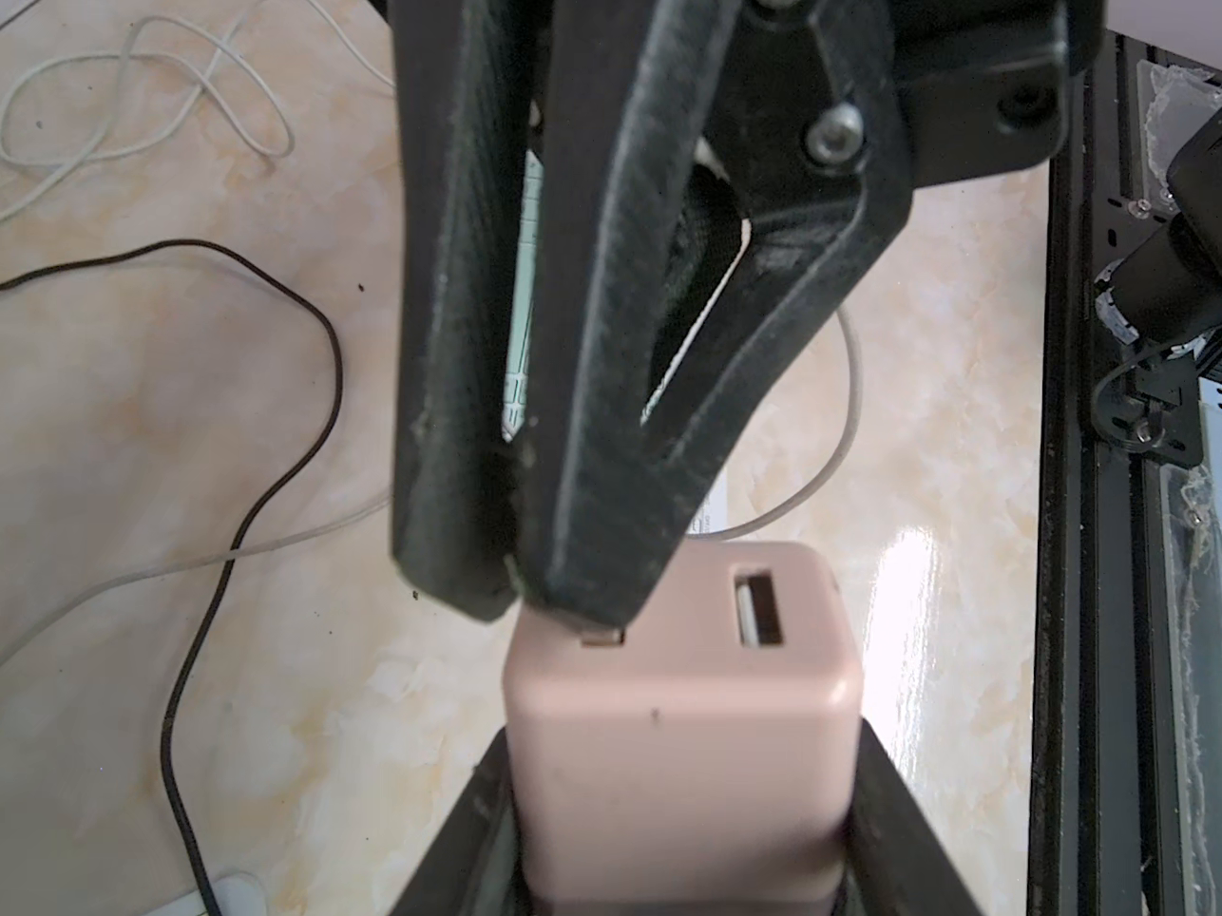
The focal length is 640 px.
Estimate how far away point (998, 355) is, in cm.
40.5
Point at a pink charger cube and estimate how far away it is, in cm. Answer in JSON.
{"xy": [643, 703], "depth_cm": 6.5}
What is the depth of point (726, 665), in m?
0.067
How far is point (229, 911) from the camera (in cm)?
23.7
